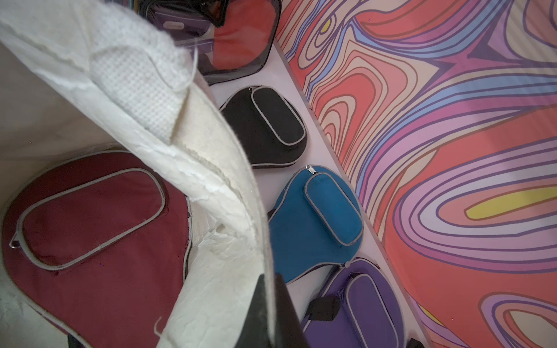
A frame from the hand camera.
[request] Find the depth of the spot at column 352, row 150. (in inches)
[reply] about 20.3 in
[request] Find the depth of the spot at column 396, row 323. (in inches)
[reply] about 15.9 in
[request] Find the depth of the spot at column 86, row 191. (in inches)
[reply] about 10.4 in
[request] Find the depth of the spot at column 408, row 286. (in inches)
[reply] about 19.0 in
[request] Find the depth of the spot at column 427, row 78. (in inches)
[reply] about 14.2 in
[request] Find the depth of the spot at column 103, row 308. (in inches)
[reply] about 9.2 in
